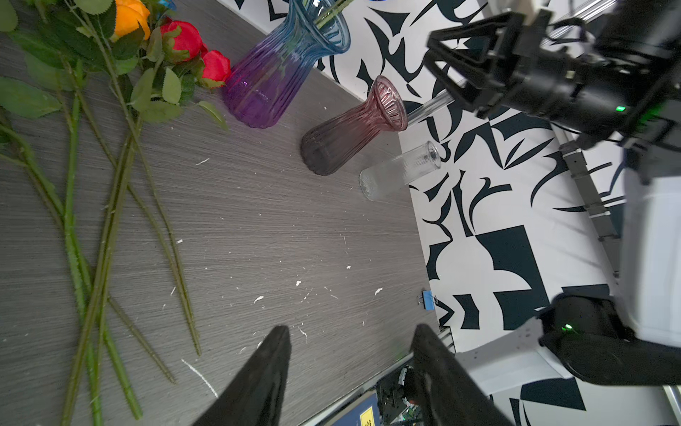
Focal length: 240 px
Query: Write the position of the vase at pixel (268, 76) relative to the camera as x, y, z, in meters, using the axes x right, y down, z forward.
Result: [-0.120, -0.183, 0.361]
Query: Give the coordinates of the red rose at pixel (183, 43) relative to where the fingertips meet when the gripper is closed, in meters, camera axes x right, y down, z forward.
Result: [-0.236, -0.267, 0.245]
